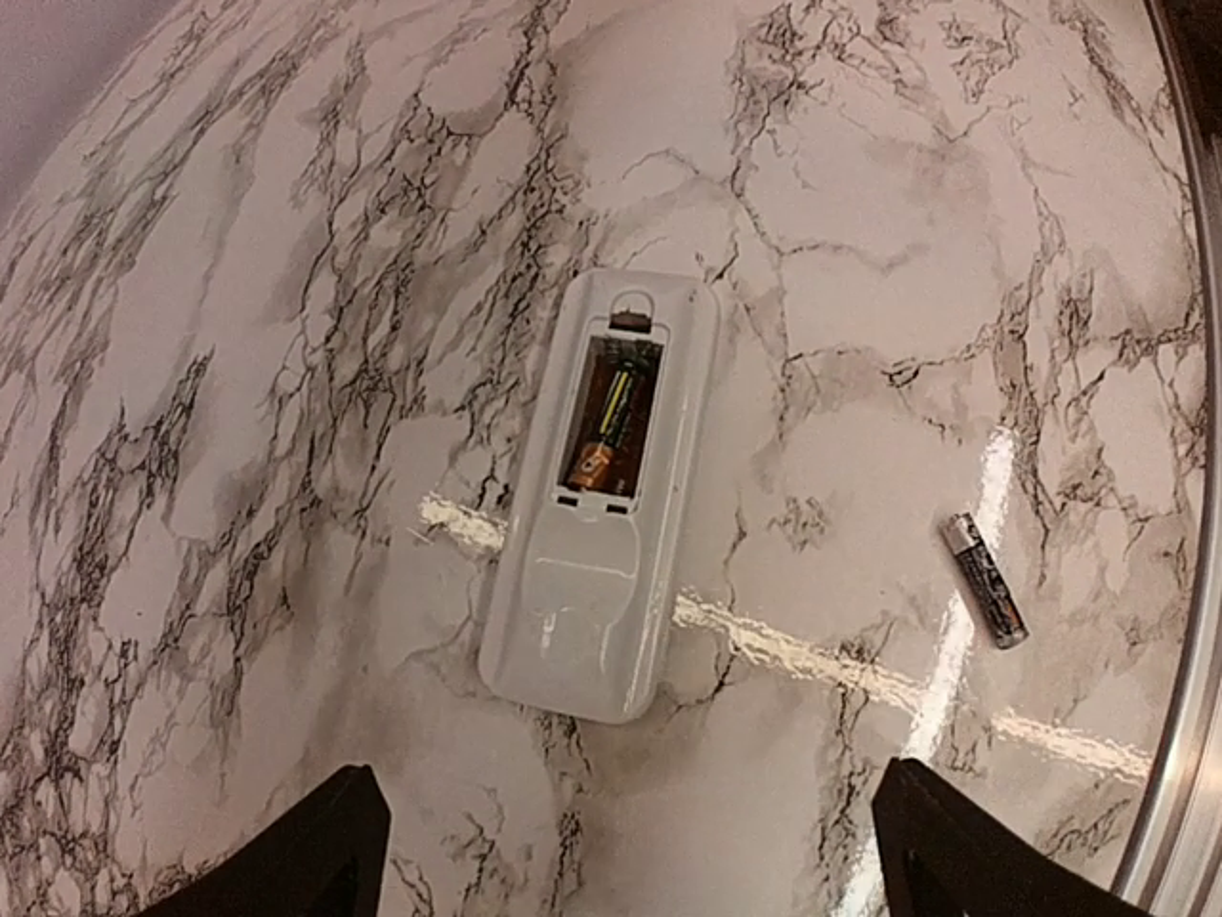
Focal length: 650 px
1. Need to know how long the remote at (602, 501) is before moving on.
12.8 cm
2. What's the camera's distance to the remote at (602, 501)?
17.0 cm
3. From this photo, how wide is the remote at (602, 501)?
4.8 cm
